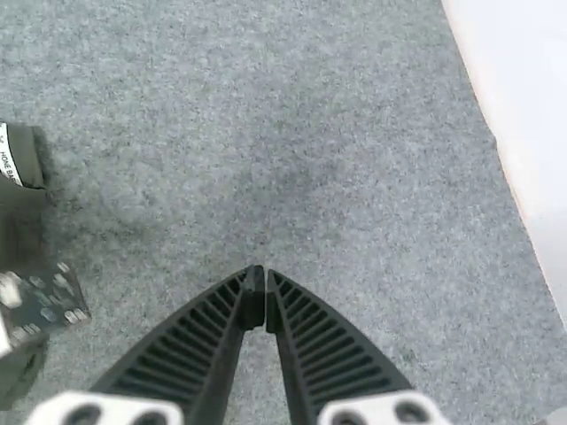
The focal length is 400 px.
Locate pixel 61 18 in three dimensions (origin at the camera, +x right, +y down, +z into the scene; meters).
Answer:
(-0.202, -0.170, 0.348)

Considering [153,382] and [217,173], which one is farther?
[217,173]

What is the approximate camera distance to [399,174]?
1.388ft

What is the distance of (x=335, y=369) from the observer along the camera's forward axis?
0.089 meters

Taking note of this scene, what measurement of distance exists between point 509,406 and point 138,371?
42.7 centimetres

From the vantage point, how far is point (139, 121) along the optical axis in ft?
1.141

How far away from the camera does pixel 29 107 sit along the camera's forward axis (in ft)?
1.057

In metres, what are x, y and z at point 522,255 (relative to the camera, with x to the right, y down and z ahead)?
(0.257, 0.048, 0.448)

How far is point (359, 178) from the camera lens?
40.6cm

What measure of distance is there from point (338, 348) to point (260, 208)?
0.274 metres

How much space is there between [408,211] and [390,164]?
0.174ft

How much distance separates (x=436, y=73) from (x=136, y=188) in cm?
36.2

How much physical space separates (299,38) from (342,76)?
6.0cm

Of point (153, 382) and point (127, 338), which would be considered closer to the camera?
point (153, 382)

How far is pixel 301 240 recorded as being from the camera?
0.370m

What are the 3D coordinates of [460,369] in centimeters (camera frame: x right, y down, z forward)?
(16.2, 15.2, 38.8)

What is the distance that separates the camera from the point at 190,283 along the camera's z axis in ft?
1.078

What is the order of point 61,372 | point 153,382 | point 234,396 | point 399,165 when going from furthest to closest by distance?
point 399,165, point 234,396, point 61,372, point 153,382

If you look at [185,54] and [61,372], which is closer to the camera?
[61,372]

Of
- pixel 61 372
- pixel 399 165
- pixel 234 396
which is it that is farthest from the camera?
pixel 399 165

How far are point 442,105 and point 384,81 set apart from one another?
7.7 centimetres

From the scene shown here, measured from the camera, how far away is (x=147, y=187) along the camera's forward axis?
1.103ft

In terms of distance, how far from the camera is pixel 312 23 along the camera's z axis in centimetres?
43.5
